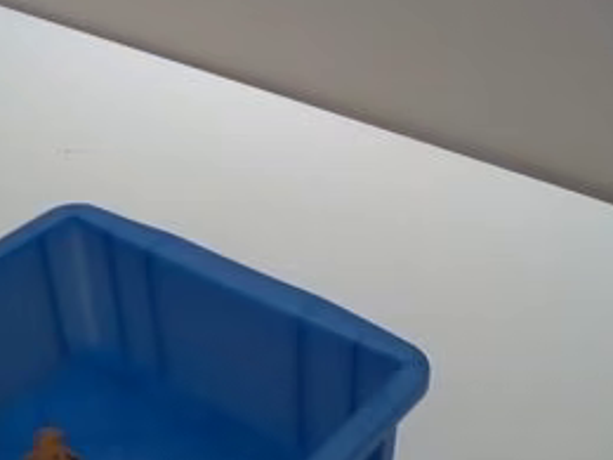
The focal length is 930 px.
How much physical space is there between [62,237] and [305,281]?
0.134m

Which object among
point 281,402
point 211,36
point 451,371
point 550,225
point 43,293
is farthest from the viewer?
point 211,36

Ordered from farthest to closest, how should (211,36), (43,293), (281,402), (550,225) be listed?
1. (211,36)
2. (550,225)
3. (43,293)
4. (281,402)

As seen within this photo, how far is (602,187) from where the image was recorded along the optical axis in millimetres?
531

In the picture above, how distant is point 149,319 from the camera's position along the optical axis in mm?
383

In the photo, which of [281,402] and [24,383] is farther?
[24,383]

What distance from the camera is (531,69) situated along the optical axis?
1.723 ft

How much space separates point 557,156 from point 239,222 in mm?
187

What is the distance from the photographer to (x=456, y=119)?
56.7 centimetres

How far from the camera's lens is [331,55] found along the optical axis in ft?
1.975

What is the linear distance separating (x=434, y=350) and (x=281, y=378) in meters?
0.099

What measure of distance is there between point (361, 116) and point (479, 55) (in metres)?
0.096

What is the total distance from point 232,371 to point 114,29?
1.354ft

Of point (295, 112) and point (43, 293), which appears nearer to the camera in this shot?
point (43, 293)

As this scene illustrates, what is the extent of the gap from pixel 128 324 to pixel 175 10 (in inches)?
13.10

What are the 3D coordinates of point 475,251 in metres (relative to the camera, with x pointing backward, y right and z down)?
(-0.484, 0.087, 0.012)

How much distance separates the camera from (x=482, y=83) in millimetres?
547

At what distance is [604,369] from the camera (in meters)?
0.412

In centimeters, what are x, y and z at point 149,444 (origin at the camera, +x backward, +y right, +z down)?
(-36.7, -6.3, 8.6)

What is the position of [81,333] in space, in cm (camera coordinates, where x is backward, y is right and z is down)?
(-40.5, -9.9, 4.6)

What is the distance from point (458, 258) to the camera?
479 millimetres

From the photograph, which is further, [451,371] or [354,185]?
[354,185]

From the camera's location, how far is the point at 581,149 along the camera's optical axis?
0.528 m
